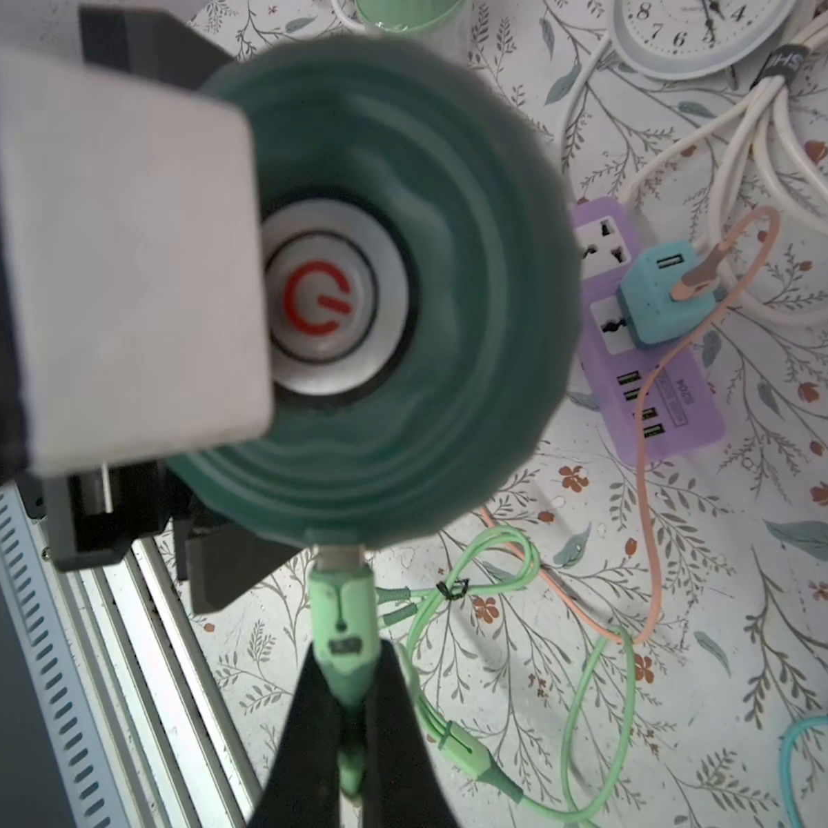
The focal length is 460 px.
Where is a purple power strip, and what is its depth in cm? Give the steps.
Position in the image: (681, 424)
Edges: (578, 205), (677, 454)
Size in pixels = √((677 − 578)² + (454 − 205)²) = 268 px
Real size ≈ 15.8 cm
Distance = focal length × real size ÷ size in pixels = 460 × 15.8 ÷ 268 = 27.1 cm
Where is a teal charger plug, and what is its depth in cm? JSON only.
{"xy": [667, 300], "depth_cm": 23.6}
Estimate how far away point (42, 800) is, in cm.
34.1
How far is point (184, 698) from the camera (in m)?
0.331
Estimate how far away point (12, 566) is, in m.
0.392
